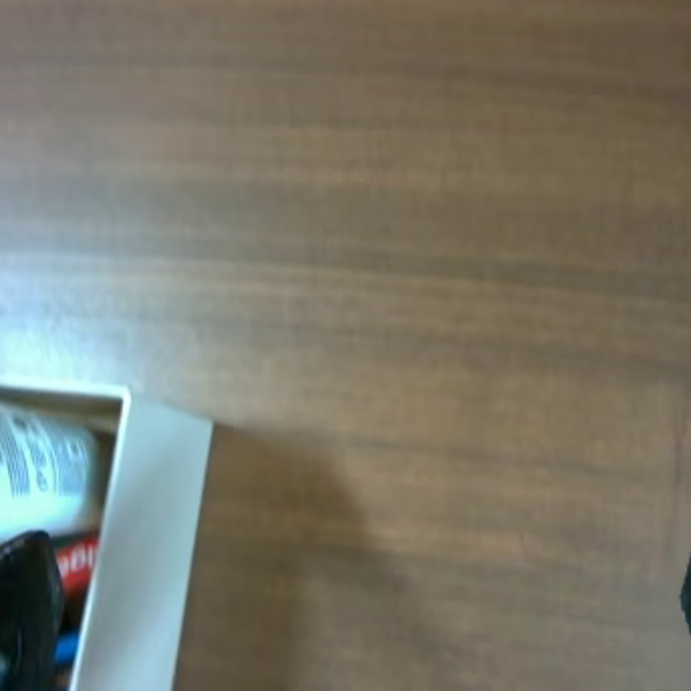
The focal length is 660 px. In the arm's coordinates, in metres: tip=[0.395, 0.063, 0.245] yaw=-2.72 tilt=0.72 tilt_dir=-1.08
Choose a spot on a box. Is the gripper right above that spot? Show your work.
Box: at (133, 619)
Going straight down, the gripper lands at: (420, 533)
Offset right in the image: about -0.122 m
Offset up in the image: about -0.036 m
Image right, in the arm's axes = (cos(yaw), sin(yaw)) = (cos(-2.72), sin(-2.72)) = (-0.912, -0.409)
Image up, in the arm's axes = (-sin(yaw), cos(yaw)) = (0.409, -0.912)
Move = offset right * image right + offset up * image up = -0.122 * (-0.912, -0.409) + (-0.036) * (0.409, -0.912) = (0.097, 0.083) m
Goal = tip + move = (0.395, 0.063) + (0.097, 0.083) = (0.492, 0.146) m
Length of the move = sqrt(0.097^2 + 0.083^2) = 0.128 m
Lined up (within 0.02 m)? 0.128 >= 0.02, so no
